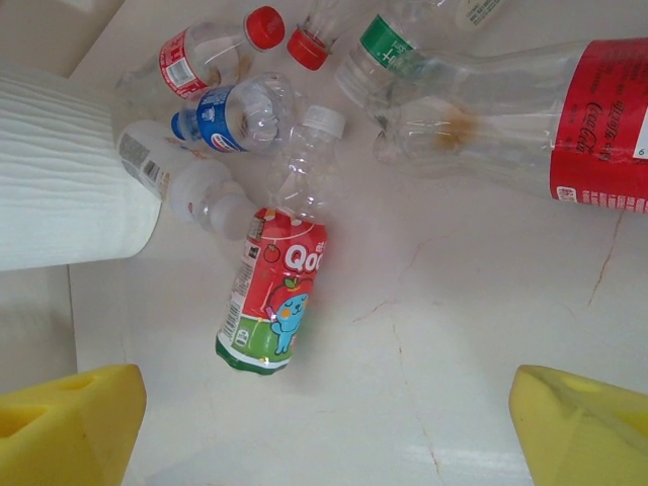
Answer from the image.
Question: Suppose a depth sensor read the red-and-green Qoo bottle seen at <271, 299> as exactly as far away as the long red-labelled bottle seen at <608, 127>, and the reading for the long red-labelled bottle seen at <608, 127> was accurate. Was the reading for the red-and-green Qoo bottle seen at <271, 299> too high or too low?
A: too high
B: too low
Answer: B

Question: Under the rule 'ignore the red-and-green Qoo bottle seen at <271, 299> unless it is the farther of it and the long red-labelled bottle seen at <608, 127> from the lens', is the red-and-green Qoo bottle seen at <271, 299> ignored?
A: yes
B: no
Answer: B

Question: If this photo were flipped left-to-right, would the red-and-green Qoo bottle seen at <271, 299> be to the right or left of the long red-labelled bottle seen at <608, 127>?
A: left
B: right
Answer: B

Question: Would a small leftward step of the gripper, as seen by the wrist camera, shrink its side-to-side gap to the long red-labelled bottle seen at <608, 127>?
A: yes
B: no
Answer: B

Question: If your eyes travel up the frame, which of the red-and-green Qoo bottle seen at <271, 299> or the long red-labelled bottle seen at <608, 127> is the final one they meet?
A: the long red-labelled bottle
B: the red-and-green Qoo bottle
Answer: A

